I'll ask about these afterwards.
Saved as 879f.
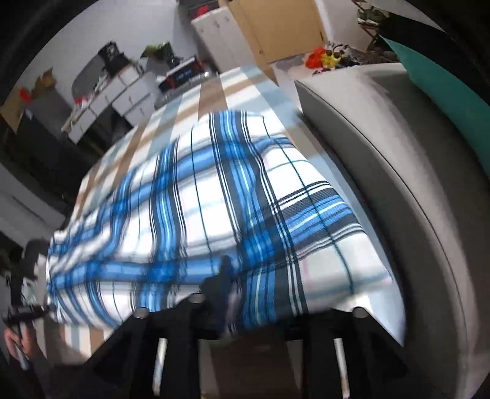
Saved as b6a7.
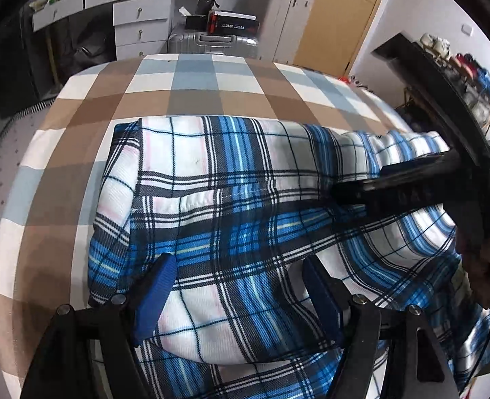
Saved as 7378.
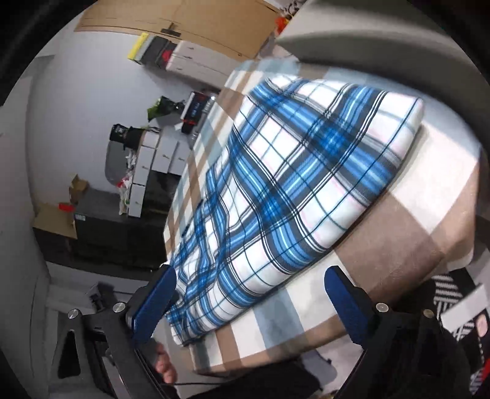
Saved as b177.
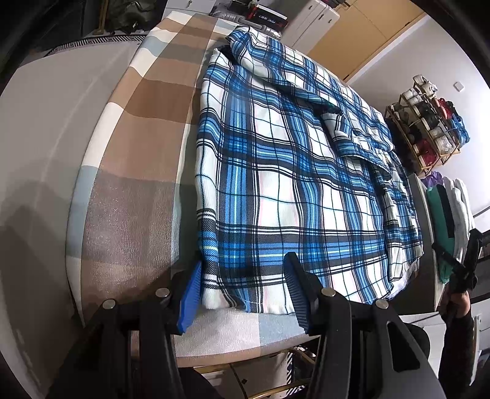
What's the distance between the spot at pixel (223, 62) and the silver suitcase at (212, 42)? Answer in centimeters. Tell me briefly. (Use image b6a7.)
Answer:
Around 63.9cm.
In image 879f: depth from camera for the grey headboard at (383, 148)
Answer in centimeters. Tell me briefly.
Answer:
That's 10.4cm.
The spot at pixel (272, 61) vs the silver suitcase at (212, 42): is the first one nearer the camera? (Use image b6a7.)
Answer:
no
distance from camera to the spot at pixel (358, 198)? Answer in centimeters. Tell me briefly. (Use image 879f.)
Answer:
14.4cm from the camera.
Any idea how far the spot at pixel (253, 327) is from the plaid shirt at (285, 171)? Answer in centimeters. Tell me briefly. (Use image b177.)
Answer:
They're about 12.3cm apart.
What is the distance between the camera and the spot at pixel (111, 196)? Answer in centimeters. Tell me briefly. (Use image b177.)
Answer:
The depth is 9.9cm.
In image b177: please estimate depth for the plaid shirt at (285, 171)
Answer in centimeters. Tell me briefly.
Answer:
Somewhere near 15.6cm.
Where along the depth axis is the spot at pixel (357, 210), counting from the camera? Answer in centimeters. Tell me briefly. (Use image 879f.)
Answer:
I'd say 13.9cm.
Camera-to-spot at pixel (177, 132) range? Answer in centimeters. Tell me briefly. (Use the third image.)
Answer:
Somewhere near 156.5cm.
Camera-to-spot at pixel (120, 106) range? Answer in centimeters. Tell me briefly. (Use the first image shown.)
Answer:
It's about 110.0cm away.
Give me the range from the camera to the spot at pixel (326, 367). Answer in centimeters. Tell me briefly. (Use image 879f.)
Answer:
About 4.1cm from the camera.
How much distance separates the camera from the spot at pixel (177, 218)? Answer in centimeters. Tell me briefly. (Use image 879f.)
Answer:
Close to 14.6cm.
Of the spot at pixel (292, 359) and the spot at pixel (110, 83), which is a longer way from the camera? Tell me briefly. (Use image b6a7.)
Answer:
The spot at pixel (110, 83) is more distant.
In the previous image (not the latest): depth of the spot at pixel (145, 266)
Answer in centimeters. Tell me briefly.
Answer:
That's 235.8cm.
